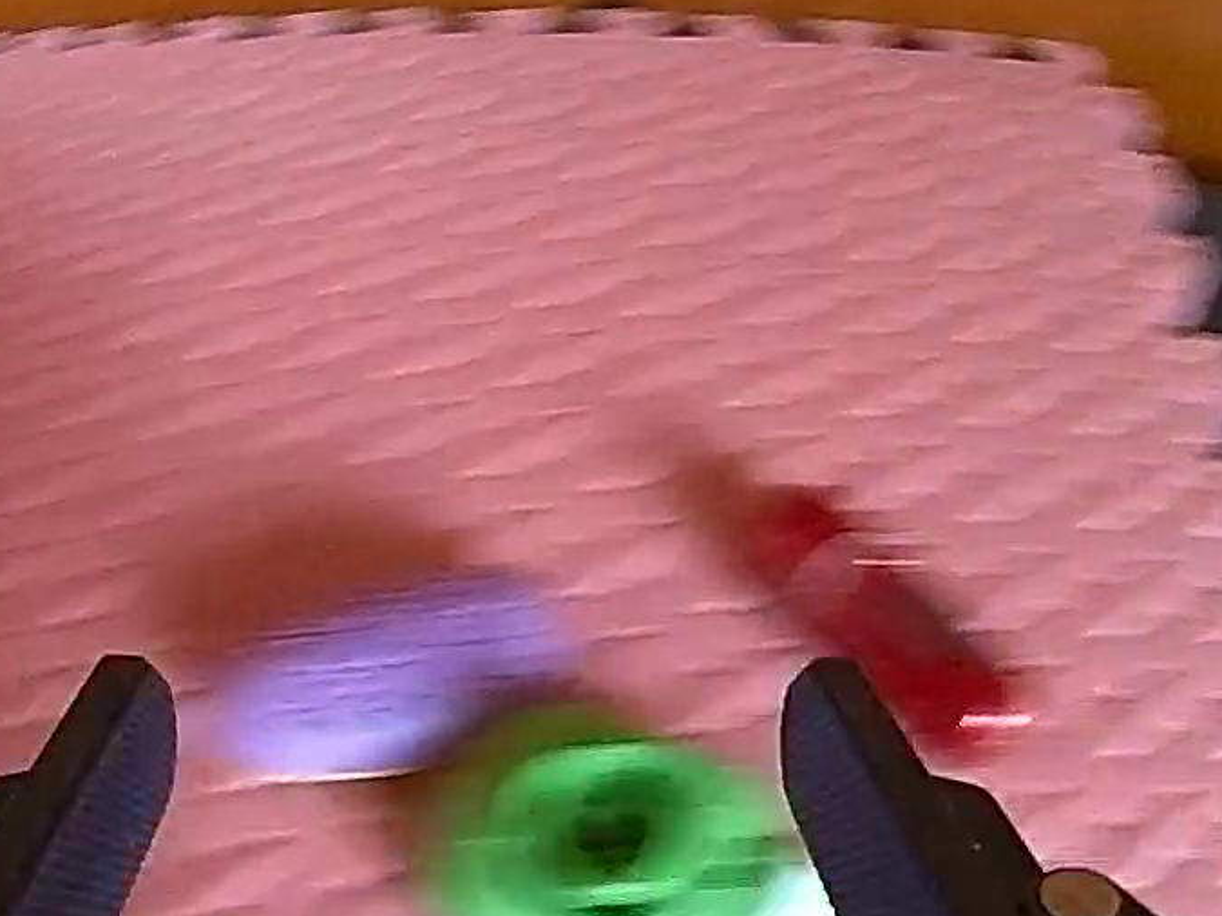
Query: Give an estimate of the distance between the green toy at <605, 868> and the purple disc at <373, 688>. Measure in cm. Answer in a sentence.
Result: The segment joining the green toy at <605, 868> and the purple disc at <373, 688> has a length of 6.1 cm.
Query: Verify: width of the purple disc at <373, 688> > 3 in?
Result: No
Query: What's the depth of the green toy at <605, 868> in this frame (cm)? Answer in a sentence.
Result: The camera is separated from the green toy at <605, 868> by 16.7 cm.
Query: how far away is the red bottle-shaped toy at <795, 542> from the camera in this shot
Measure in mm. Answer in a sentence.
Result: The distance from the camera to the red bottle-shaped toy at <795, 542> is 228 mm.
